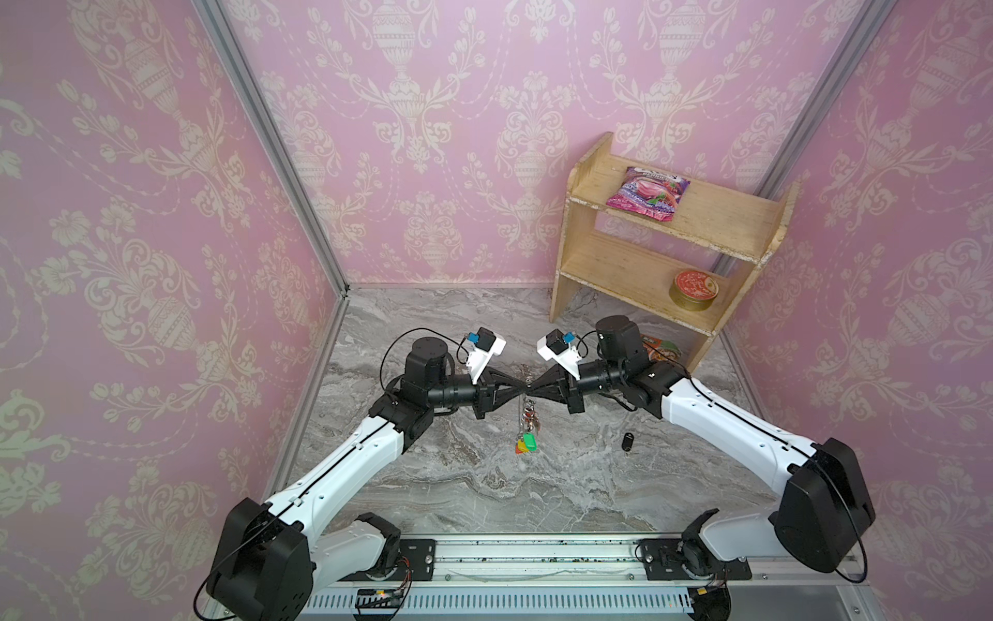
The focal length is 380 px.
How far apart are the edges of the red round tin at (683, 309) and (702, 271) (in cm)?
10.9
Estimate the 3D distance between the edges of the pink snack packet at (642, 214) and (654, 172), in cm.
10.8
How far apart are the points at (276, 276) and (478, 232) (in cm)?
53.1
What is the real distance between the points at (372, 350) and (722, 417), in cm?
87.4
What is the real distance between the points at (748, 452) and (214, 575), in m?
0.631
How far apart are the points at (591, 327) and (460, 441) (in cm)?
50.4
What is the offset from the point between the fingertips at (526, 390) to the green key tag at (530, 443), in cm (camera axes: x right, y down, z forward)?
0.8, 10.2, 0.4
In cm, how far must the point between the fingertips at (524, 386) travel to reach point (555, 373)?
7.0
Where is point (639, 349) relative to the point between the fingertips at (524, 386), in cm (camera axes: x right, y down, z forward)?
18.4, -7.7, -9.0
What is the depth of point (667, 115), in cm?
86.9
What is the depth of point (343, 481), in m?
0.475
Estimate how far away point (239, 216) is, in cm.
80.9
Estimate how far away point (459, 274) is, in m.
1.243
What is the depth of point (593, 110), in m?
0.863
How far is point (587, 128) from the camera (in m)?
0.888
